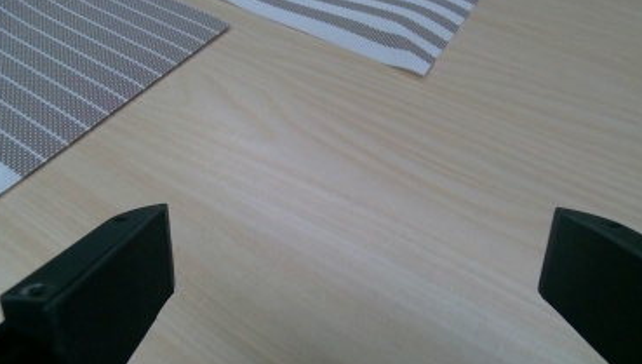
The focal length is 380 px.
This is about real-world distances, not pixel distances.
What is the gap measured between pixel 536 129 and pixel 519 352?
127 mm

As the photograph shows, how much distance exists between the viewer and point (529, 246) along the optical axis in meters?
0.170

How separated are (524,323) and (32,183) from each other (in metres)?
0.226

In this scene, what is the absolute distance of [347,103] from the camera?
21.8 centimetres

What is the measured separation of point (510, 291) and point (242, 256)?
4.48 inches

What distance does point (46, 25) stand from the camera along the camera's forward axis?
242mm

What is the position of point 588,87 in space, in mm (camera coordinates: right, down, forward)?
(169, -59, 240)

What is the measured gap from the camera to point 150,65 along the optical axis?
0.739ft

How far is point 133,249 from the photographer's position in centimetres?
7.4

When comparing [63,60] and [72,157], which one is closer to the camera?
[72,157]

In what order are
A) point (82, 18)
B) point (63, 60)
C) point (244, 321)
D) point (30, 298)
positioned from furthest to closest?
point (82, 18)
point (63, 60)
point (244, 321)
point (30, 298)

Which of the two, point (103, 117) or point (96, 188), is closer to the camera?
point (96, 188)

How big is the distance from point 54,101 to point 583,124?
0.298m

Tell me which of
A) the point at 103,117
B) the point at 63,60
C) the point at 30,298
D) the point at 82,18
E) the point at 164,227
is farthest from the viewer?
the point at 82,18

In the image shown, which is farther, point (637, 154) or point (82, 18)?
point (82, 18)

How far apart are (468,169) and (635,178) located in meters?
0.089

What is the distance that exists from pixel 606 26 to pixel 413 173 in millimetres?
220

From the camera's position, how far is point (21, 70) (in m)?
0.217

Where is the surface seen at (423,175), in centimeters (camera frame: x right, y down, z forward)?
(5.2, -0.3, 19.1)

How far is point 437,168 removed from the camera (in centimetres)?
19.4

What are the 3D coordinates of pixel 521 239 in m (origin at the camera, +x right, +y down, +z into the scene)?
(0.091, 0.026, 0.172)

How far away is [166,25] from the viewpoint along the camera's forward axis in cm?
25.0

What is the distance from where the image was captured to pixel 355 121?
0.210 metres
